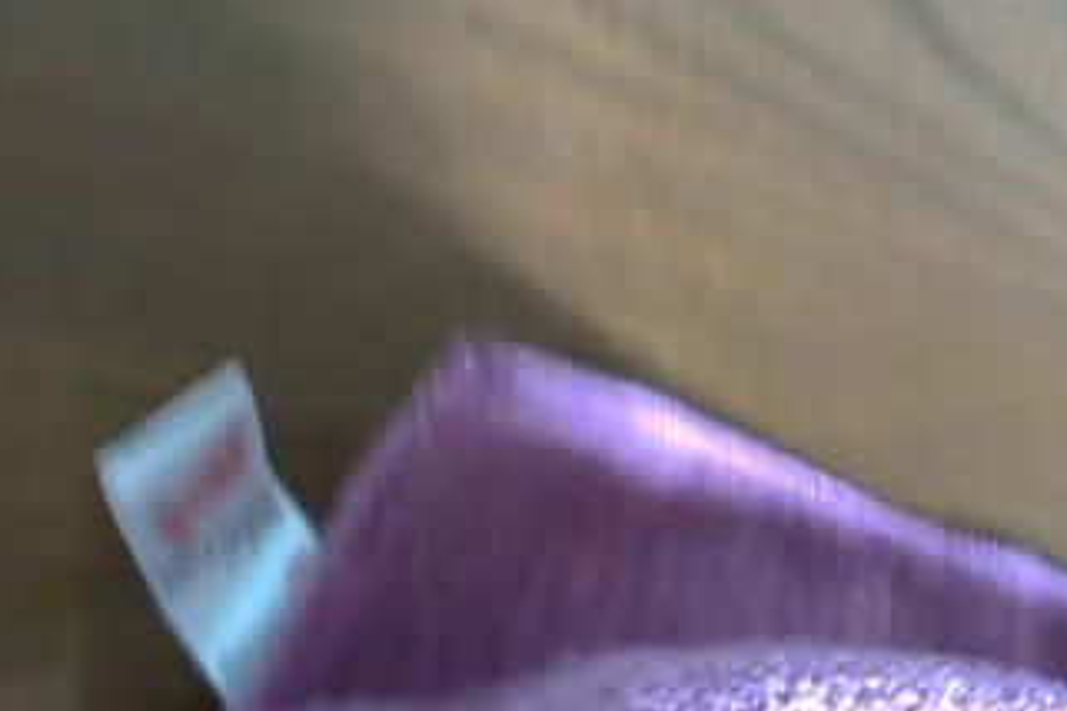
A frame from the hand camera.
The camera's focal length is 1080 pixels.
**Grasp planning: width of the white tag located at (207, 513)?**
2.0 cm

**Can u tell how long the white tag located at (207, 513) is**
3.0 cm

